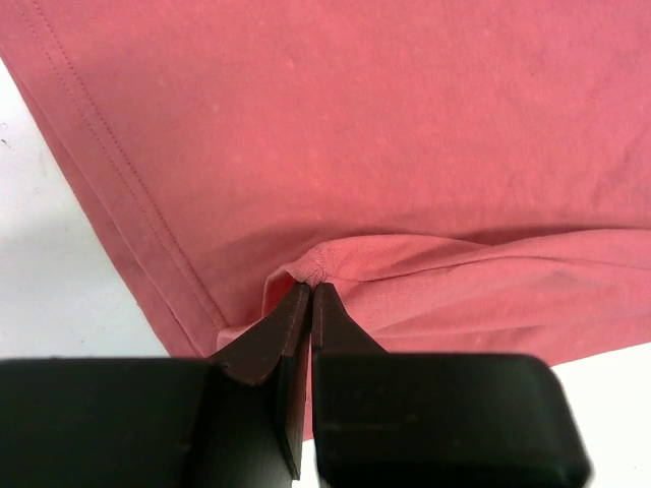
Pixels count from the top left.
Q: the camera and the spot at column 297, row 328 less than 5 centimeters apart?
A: no
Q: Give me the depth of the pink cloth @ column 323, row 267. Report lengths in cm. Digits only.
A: 18.5
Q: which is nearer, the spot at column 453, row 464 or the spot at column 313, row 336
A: spot at column 453, row 464
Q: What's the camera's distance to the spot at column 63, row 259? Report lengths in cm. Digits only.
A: 19.4
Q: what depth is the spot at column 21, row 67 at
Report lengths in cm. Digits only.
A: 16.3
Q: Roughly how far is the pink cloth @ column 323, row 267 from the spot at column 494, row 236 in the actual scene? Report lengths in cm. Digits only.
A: 9.1
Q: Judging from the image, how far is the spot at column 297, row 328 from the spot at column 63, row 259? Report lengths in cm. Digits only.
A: 15.4
